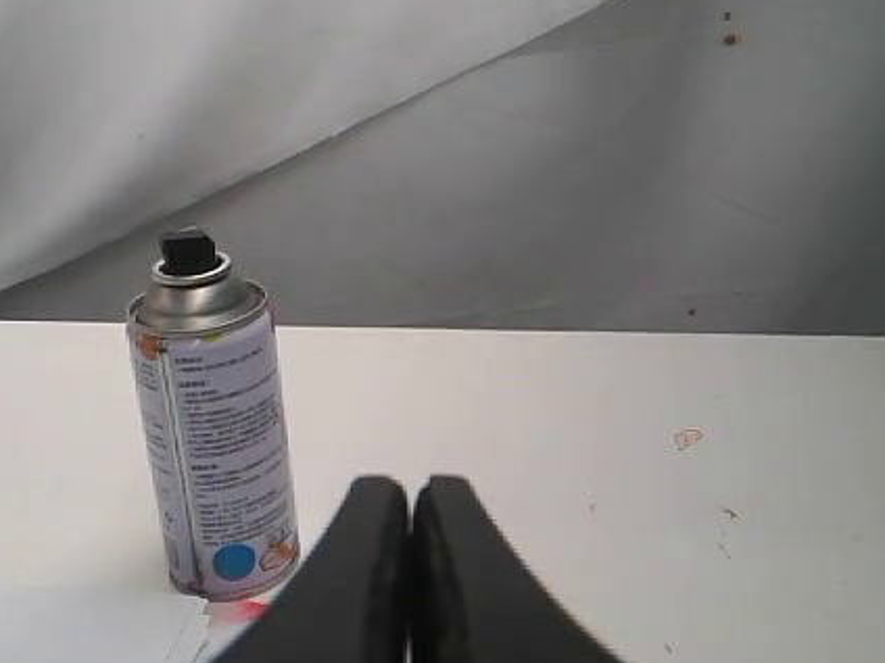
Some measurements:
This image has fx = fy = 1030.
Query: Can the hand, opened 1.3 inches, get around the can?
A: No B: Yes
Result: A
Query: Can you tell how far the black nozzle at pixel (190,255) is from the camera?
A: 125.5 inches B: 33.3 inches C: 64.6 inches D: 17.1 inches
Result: D
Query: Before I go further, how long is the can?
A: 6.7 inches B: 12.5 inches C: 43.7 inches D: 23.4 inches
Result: A
